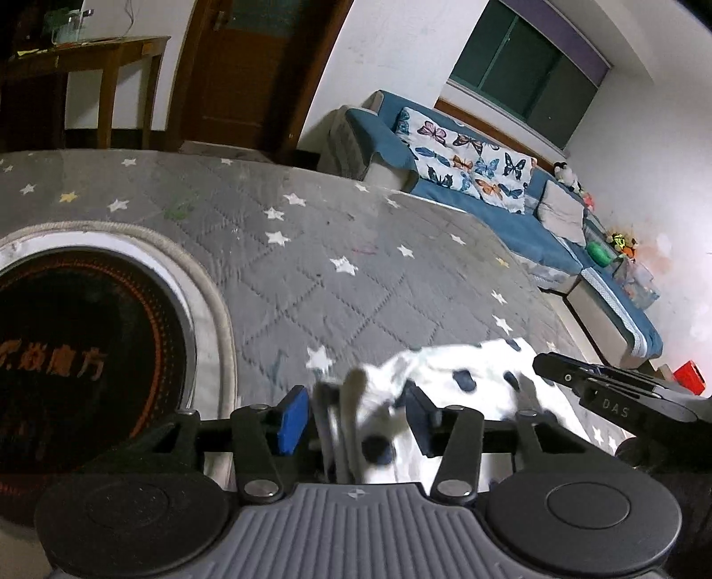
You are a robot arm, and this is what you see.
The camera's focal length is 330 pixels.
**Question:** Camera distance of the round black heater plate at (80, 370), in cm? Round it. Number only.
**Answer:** 16

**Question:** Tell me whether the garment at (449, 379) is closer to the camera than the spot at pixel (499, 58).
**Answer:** yes

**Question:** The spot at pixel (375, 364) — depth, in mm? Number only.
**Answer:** 252

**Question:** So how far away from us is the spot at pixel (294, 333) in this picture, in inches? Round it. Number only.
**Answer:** 10

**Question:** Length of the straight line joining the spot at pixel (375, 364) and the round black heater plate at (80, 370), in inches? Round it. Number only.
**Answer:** 9

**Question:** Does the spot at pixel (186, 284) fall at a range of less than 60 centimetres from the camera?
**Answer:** yes

